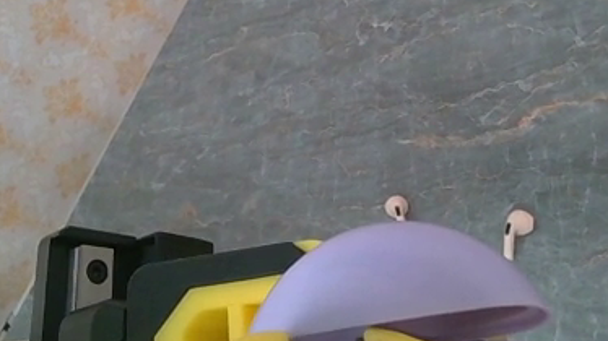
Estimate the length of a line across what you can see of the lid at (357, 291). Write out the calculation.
Physical size ≈ 3.8 cm
Edges: (266, 301), (521, 274)
Apparent size = sqrt((521 - 266)^2 + (301 - 274)^2) = 256 px
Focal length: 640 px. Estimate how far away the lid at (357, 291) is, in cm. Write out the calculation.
Distance = focal length * physical size / apparent size = 640 * 3.8 / 256 = 9.5 cm
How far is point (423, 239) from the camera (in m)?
0.093
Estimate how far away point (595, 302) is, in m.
0.363
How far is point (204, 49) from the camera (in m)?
0.685
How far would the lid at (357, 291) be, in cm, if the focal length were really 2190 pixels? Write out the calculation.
Distance = focal length * physical size / apparent size = 2190 * 3.8 / 256 = 32.5 cm
